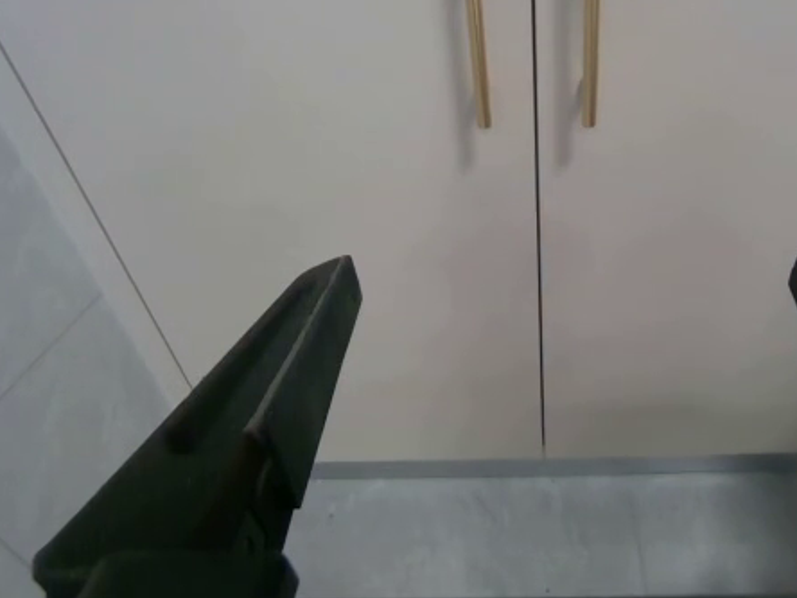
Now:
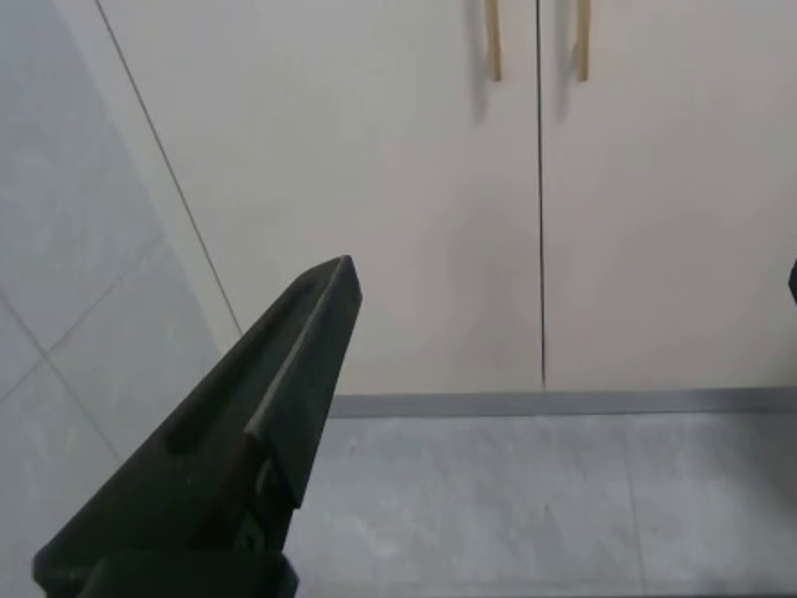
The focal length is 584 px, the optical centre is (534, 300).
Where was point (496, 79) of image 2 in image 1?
[484, 126]
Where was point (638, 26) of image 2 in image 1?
[657, 59]
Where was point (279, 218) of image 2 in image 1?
[233, 279]
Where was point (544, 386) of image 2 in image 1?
[544, 454]
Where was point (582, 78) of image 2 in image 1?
[589, 123]
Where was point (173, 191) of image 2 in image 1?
[107, 250]
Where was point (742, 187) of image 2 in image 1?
[775, 243]
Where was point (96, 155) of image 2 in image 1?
[2, 215]
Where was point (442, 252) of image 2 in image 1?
[425, 315]
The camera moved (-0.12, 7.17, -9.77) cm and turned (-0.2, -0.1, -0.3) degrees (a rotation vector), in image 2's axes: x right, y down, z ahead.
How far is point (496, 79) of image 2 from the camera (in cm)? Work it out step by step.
Match in image 1: (484, 126)
Lens distortion: small
Without the rotation = (484, 126) rotated by (0.2, 0.1, 0.3) degrees = (486, 124)
Disparity in y = 124 − 79 = 45 px
Pixels from centre = 124 − 300 = -176 px
Depth = (focal length × move down − pixels from centre × move ahead) / disparity = (584 × 7.17 − (-176) × (-9.77)) / 45 = (4187.28 − 1719.52) / 45 = 2467.76 / 45 = 54.8 cm
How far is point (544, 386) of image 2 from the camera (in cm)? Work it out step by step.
Match in image 1: (544, 454)
Lens distortion: small
Without the rotation = (544, 454) rotated by (0.2, 0.1, 0.3) degrees = (544, 452)
Disparity in y = 452 − 386 = 66 px
Pixels from centre = 452 − 300 = 152 px
Depth = (focal length × move down − pixels from centre × move ahead) / disparity = (584 × 7.17 − 152 × (-9.77)) / 66 = (4187.28 − (-1485.04)) / 66 = 5672.32 / 66 = 85.9 cm
